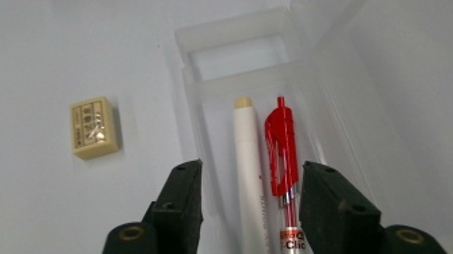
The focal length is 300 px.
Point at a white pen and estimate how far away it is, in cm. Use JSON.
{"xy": [248, 162], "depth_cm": 15.5}
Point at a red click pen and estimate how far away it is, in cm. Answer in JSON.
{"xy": [283, 156], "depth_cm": 15.3}
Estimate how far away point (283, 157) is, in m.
0.153
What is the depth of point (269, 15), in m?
0.196
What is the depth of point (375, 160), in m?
0.160
